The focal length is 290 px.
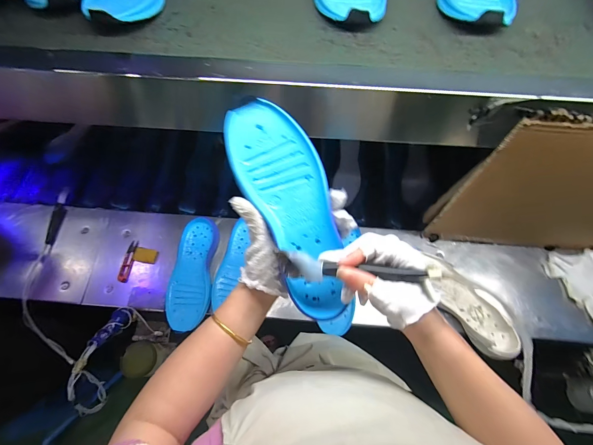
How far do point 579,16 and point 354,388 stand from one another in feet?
2.06

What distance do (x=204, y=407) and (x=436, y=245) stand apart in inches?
24.67

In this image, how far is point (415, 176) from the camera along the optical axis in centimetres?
79.8

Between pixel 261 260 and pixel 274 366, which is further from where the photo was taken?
pixel 274 366

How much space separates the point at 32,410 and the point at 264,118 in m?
1.30

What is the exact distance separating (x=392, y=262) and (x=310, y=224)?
0.340 feet

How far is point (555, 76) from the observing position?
14.66 inches

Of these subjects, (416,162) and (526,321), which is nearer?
(526,321)

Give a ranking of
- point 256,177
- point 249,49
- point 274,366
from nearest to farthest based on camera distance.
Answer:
point 256,177
point 249,49
point 274,366

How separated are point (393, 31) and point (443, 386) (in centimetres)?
45.0

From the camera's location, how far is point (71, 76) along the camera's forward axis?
83.6cm

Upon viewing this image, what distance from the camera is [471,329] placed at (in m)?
0.61

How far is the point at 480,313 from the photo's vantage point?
0.63m

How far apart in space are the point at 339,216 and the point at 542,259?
0.68 m

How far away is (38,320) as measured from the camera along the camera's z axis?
67.3cm

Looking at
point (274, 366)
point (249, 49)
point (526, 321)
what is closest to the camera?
point (249, 49)

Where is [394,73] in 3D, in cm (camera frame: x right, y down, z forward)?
(12.6, -19.2, 37.3)

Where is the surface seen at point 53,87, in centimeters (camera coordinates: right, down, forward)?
(-71.0, -39.3, 84.5)

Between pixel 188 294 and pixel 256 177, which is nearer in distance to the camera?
pixel 256 177

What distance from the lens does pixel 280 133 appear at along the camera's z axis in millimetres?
335

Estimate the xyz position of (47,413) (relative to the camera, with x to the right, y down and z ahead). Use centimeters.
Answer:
(-85.7, 65.6, 99.6)

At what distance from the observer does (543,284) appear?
2.280 feet

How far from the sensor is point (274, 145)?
336 mm
